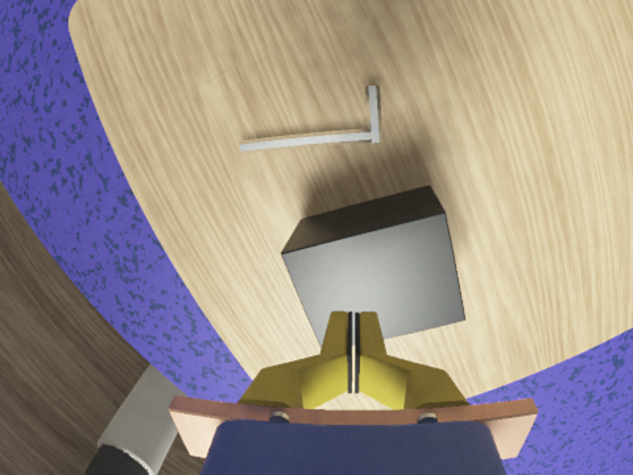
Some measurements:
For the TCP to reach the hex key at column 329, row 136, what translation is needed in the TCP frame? 0.5 inches to the left, 2.4 inches up and 3.7 inches forward.
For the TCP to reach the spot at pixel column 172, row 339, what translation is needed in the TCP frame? 6.1 inches to the left, 3.8 inches down and 4.4 inches forward.
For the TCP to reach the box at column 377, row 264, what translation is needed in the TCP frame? 0.4 inches to the right, 0.1 inches up and 1.9 inches forward.
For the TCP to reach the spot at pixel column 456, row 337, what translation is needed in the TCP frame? 2.9 inches to the right, 3.2 inches down and 3.9 inches forward.
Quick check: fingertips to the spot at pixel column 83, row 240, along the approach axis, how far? The spot at pixel column 83, row 240: 4.5 inches.
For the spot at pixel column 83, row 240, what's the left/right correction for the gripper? For the spot at pixel column 83, row 240: 8.8 inches to the left.
